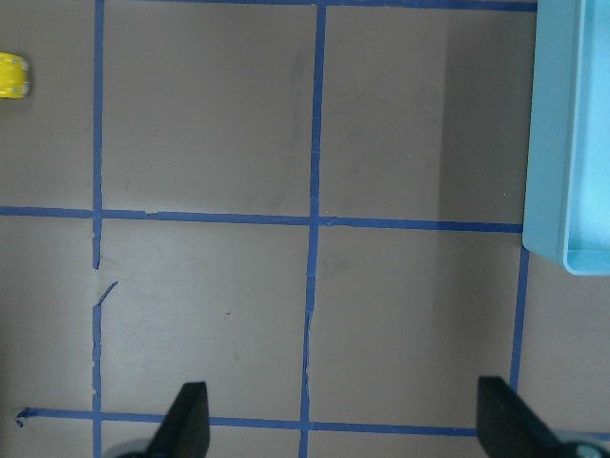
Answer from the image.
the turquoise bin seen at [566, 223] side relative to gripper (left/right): Right.
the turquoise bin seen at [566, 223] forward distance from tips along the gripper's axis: 0.240 meters.
